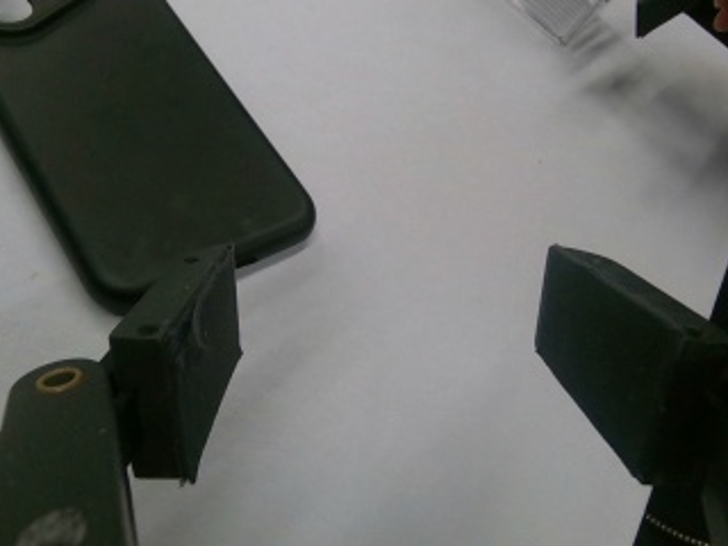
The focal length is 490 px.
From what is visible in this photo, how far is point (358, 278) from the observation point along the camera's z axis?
0.175 meters

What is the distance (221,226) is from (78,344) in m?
0.052

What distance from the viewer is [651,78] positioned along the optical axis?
37.2cm

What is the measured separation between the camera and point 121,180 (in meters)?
0.144

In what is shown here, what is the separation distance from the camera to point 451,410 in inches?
6.49

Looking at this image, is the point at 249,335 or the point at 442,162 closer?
the point at 249,335

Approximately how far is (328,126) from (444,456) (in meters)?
0.136

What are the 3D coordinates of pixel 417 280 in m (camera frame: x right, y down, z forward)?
(0.020, 0.003, 0.186)

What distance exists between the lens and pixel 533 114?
0.914ft

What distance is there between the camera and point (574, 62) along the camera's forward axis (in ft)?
1.092

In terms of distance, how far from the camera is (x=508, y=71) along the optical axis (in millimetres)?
291

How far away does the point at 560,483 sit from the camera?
16.9 centimetres

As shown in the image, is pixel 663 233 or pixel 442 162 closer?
pixel 442 162

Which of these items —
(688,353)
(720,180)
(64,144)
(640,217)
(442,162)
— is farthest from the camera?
(720,180)

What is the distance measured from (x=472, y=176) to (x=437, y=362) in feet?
0.322

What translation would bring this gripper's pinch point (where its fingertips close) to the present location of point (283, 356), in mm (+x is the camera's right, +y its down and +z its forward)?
(-29, 19, 36)

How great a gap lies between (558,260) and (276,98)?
0.145 m

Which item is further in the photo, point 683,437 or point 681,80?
point 681,80

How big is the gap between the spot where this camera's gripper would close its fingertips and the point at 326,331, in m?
0.051

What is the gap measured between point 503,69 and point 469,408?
210mm

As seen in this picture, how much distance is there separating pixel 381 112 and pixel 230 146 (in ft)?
0.277

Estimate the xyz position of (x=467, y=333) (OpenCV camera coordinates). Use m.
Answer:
(0.038, 0.022, 0.183)

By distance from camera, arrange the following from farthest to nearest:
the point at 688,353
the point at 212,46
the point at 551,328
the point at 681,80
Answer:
1. the point at 681,80
2. the point at 212,46
3. the point at 551,328
4. the point at 688,353

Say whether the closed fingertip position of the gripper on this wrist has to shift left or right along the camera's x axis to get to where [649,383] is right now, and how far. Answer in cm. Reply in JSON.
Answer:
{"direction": "right", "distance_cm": 3.8}

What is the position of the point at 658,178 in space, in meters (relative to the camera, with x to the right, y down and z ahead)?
(0.175, -0.056, 0.302)

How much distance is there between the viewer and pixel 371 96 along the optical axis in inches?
9.00

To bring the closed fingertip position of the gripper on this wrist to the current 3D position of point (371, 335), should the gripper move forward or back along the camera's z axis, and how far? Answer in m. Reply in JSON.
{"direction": "forward", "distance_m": 0.053}
